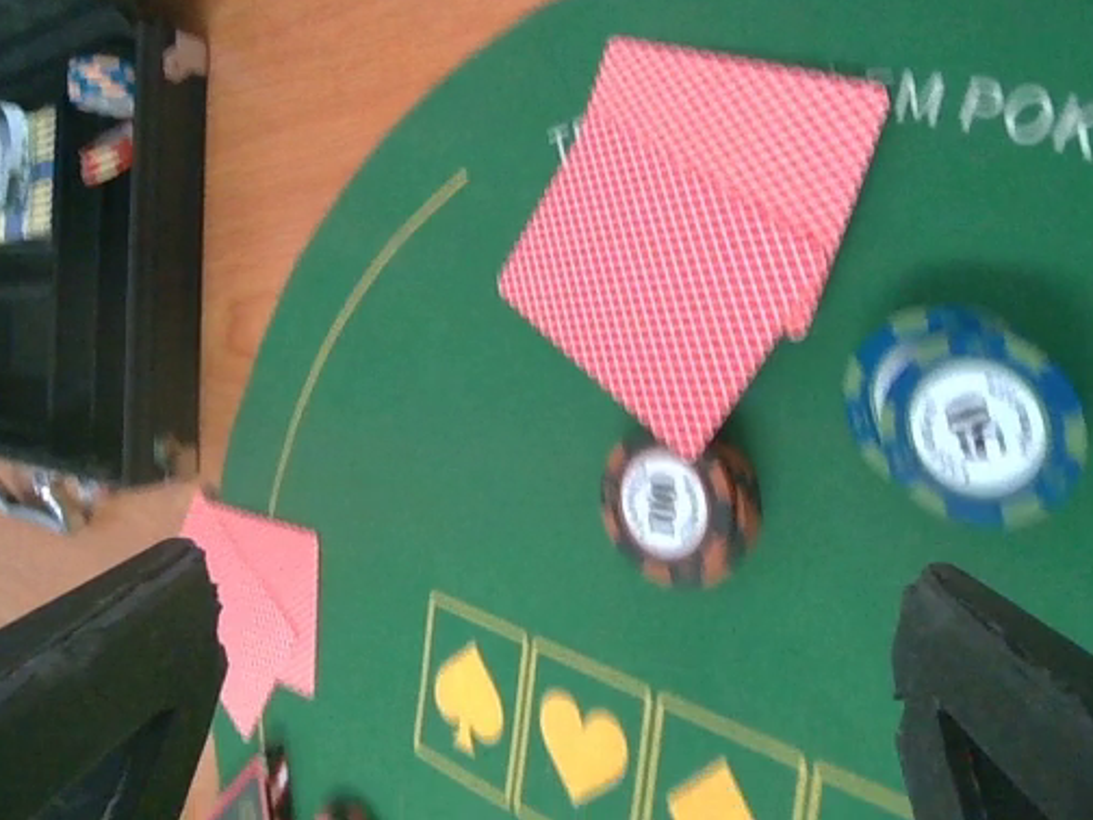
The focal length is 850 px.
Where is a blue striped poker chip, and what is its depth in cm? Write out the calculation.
Pixel: (979, 426)
Edge pixels: (934, 511), (1037, 350)
Size in the image = sqrt((1037 - 934)^2 + (511 - 350)^2) = 191 px
Actual size ≈ 4.0 cm
Distance = focal length * actual size / size in the image = 850 * 4.0 / 191 = 17.8 cm
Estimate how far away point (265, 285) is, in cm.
35.7
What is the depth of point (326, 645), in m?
0.33
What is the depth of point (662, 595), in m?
0.24
